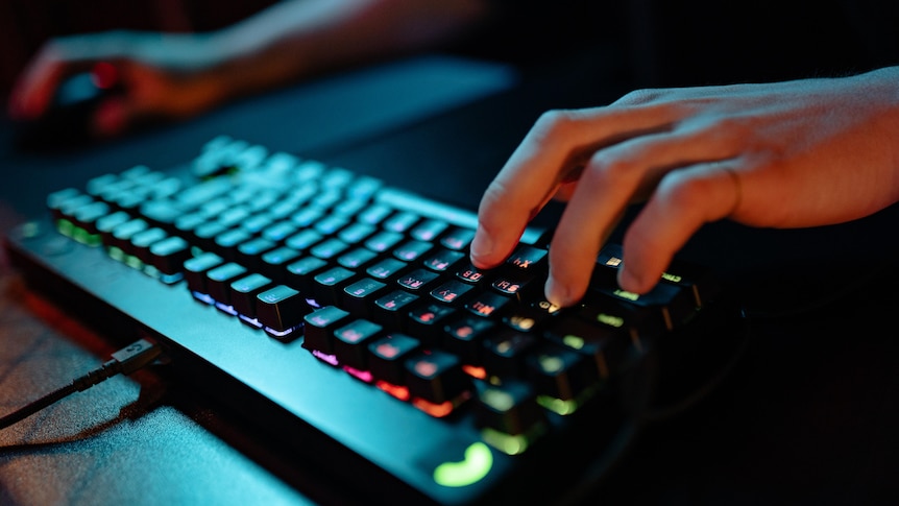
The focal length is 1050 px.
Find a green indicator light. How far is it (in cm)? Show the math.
Location: (466, 467)
Endpoints: (436, 482), (492, 453)
Apparent size = sqrt((492 - 436)^2 + (482 - 453)^2) = 63 px
Real size: about 1.8 cm
Distance = focal length * real size / apparent size = 1050 * 1.8 / 63 = 30.0 cm
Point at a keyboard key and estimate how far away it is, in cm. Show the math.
Location: (560, 372)
Endpoints: (526, 361), (594, 383)
Apparent size = sqrt((594 - 526)^2 + (383 - 361)^2) = 71 px
Real size: about 2.1 cm
Distance = focal length * real size / apparent size = 1050 * 2.1 / 71 = 31.1 cm
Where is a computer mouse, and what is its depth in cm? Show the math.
Location: (68, 112)
Endpoints: (21, 148), (114, 72)
Apparent size = sqrt((114 - 21)^2 + (148 - 72)^2) = 120 px
Real size: about 8.0 cm
Distance = focal length * real size / apparent size = 1050 * 8.0 / 120 = 70.0 cm
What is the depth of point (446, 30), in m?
0.83
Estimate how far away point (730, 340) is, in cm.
34.8
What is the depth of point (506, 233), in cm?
36.5
